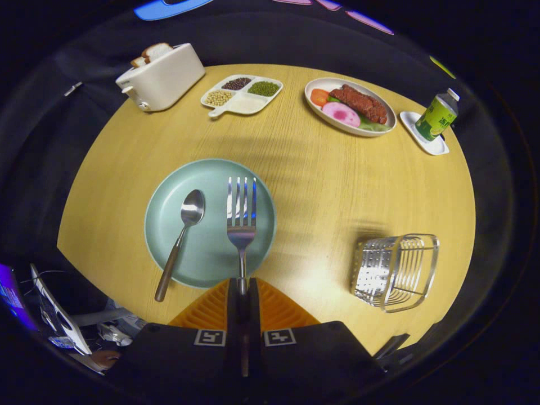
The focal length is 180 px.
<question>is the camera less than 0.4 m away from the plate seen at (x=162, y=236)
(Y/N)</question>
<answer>Y</answer>
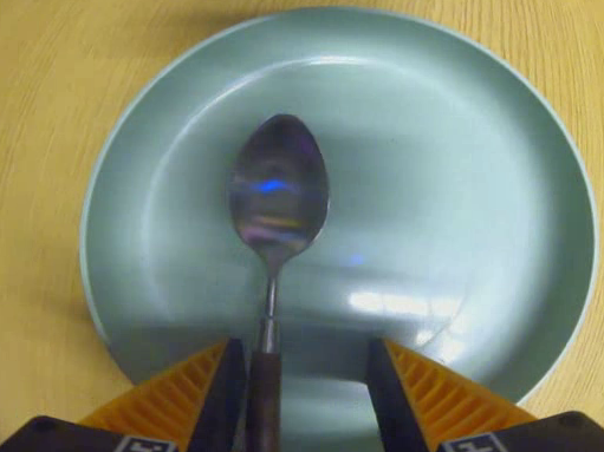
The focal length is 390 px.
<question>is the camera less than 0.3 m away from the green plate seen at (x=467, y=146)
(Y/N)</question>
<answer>Y</answer>
